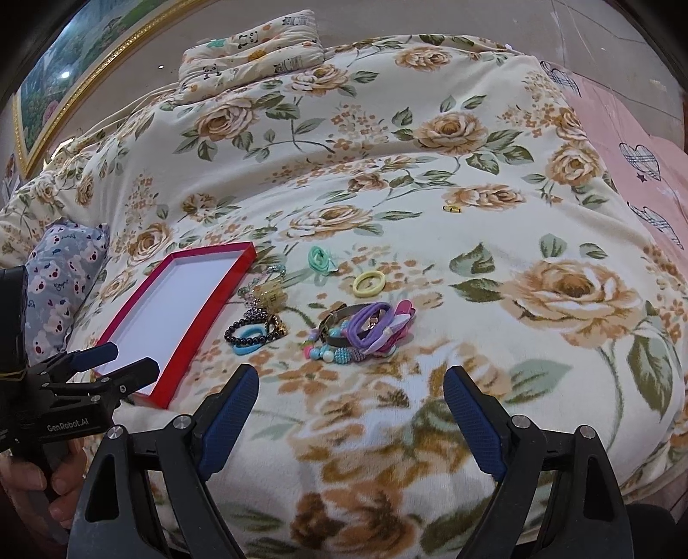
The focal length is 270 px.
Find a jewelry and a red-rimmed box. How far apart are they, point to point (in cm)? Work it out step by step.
Jewelry: pixel (373, 274), depth ~ 30.2 cm
Red-rimmed box: pixel (163, 323), depth ~ 32.7 cm
Offset across the image ~ 31.6 cm
Depth offset = 32.7 - 30.2 = 2.5 cm
Distance = sqrt(offset across the image**2 + depth offset**2) = sqrt(31.6**2 + 2.5**2) = 31.7 cm
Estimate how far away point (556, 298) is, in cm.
20.3
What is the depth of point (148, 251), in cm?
57.4
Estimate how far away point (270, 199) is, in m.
0.57
